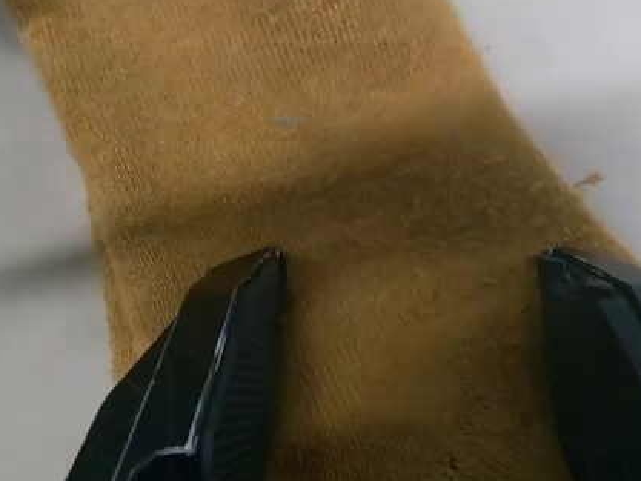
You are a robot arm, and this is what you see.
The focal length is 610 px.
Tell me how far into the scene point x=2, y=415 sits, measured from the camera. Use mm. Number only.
96
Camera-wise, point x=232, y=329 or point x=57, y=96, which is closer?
point x=232, y=329
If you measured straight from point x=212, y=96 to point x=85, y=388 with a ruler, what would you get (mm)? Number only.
53
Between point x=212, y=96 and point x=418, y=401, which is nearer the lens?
point x=418, y=401
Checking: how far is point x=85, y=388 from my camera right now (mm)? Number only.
96
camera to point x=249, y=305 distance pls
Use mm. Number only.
80
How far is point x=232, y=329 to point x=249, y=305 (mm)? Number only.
8
